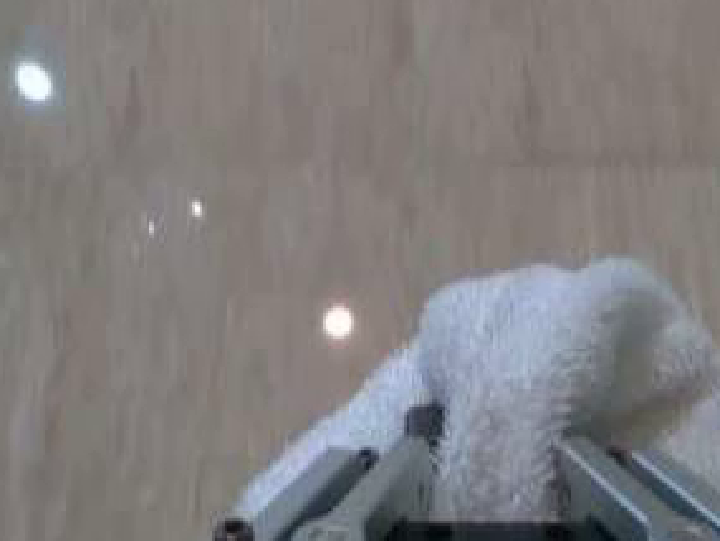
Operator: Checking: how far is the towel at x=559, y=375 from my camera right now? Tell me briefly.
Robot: The depth is 181 millimetres.
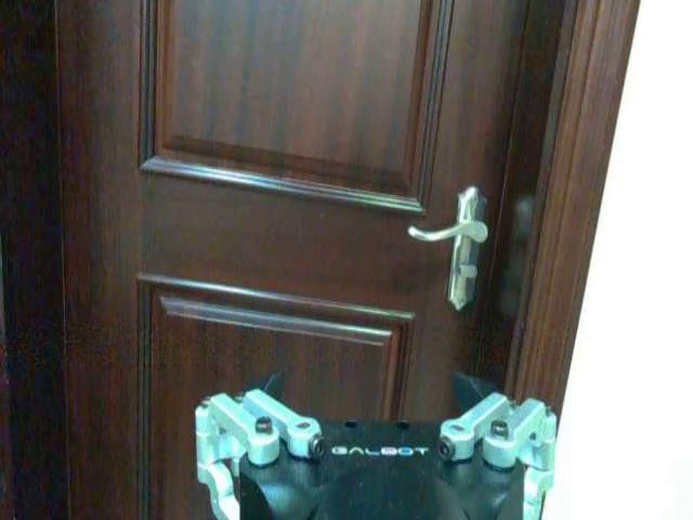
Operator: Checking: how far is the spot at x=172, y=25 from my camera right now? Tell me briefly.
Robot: The depth is 522 millimetres.
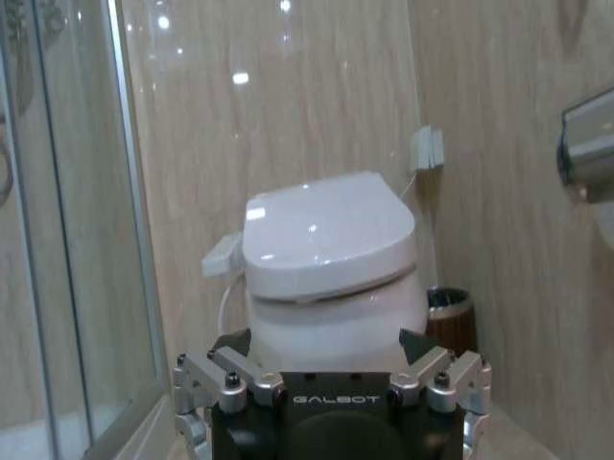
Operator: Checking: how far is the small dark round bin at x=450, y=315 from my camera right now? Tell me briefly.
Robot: The depth is 925 millimetres.
